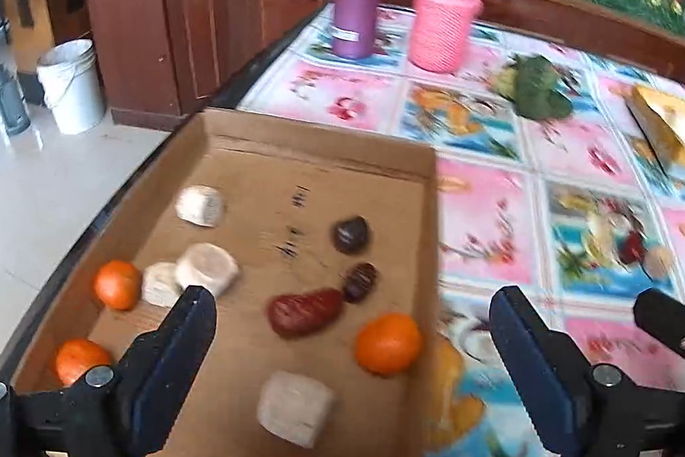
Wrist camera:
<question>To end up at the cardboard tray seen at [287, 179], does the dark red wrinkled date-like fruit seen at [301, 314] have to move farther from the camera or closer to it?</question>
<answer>farther</answer>
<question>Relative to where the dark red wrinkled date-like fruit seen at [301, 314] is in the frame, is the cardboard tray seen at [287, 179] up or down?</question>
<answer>up</answer>
